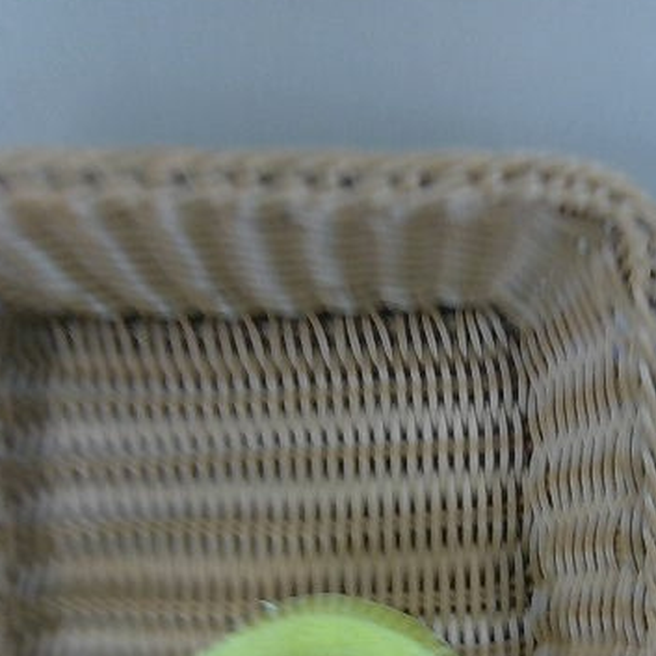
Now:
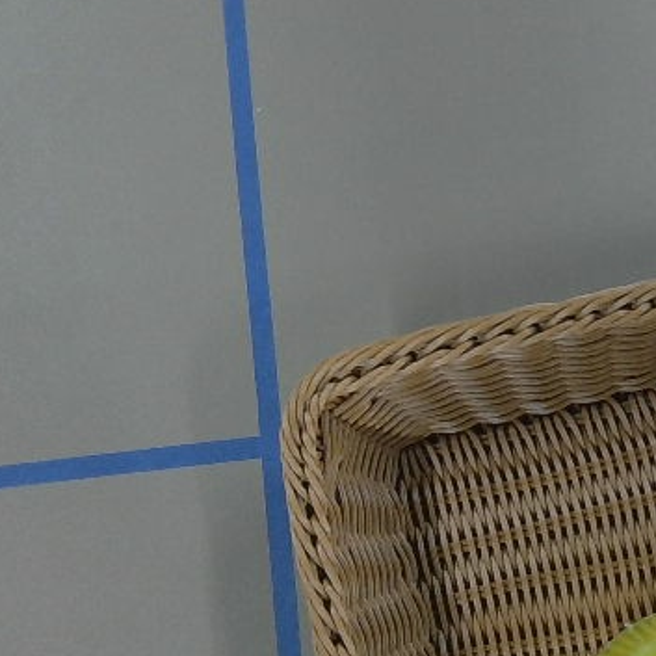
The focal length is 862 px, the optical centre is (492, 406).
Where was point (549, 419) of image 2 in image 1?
[226, 322]
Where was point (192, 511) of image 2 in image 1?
out of view
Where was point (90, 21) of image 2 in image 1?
out of view
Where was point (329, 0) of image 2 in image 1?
out of view
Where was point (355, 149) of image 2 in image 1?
out of view
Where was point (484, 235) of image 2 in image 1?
[208, 75]
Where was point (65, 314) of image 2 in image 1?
out of view
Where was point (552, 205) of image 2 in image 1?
[306, 57]
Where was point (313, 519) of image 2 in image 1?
out of view
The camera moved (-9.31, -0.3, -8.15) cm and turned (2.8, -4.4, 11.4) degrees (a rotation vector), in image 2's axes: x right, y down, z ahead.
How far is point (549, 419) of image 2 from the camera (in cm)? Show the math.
Match in image 1: (226, 322)
Lens distortion: small
With the camera's turn undone = (226, 322) rotated by (-2.8, 4.4, -11.4) degrees = (290, 412)
Shift in x = 290 - 549 = -259 px
Pixels from centre = 290 - 492 = -202 px
Depth = (focal length · move right - pixels from centre · move ahead) / shift = (862 · (-9.31) - (-202) · (-8.15)) / (-259) = (-8025.22 - 1646.3) / (-259) = -9671.52 / (-259) = 37.3 cm
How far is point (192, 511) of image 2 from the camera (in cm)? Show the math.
Match in image 1: out of view, so can't triangulate
Depth by eye ≈ 38.2 cm
